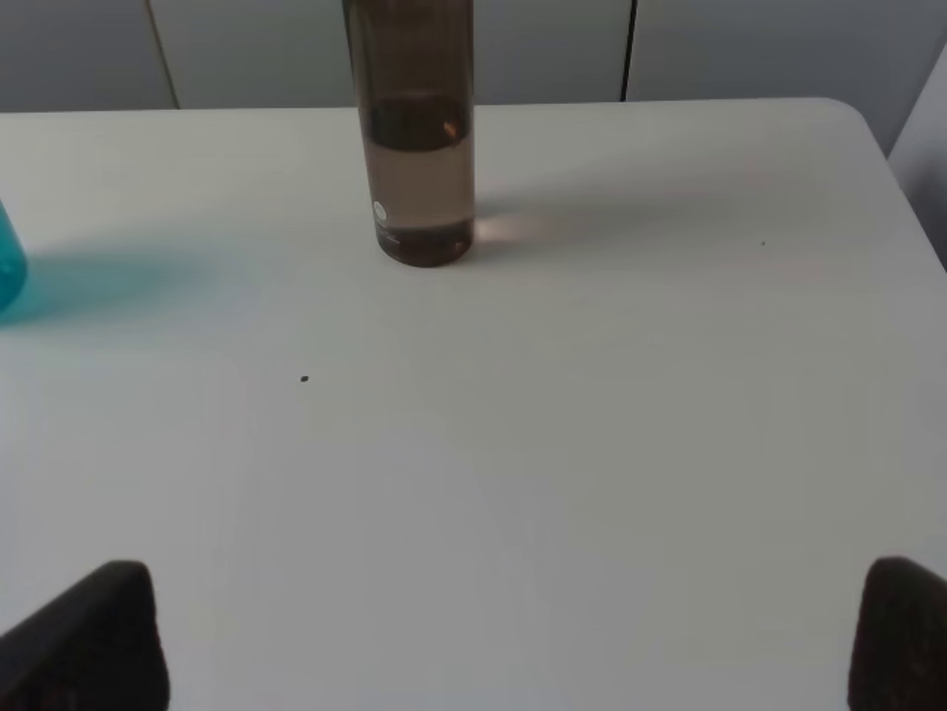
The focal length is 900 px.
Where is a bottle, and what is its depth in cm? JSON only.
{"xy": [422, 148], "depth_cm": 49.6}
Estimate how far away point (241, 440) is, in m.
0.468
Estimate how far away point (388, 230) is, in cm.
54.1
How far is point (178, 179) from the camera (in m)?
0.619
